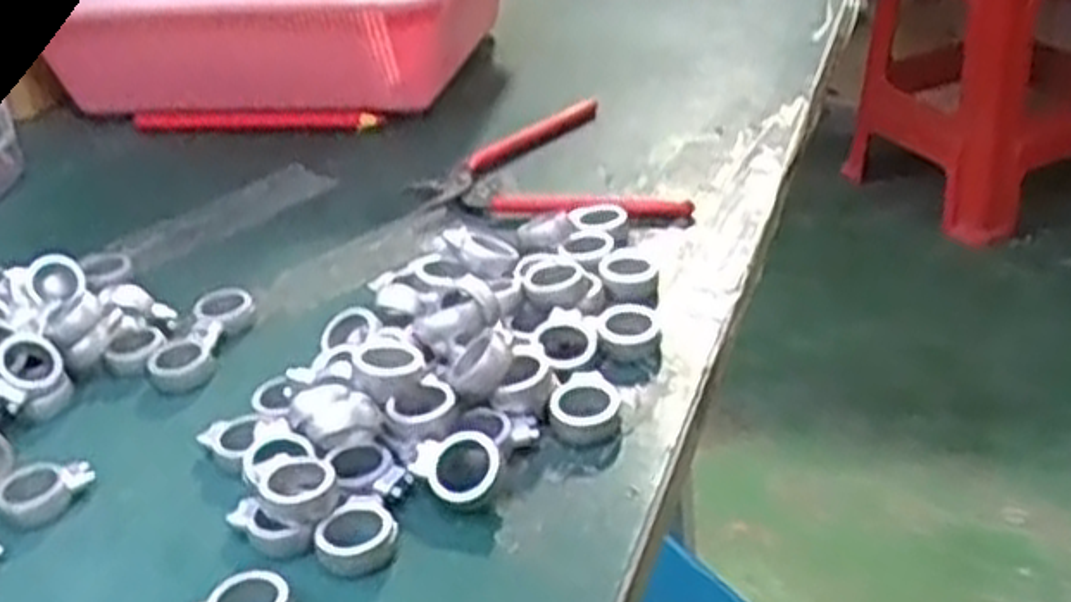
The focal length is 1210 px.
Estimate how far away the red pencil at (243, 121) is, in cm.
73.1
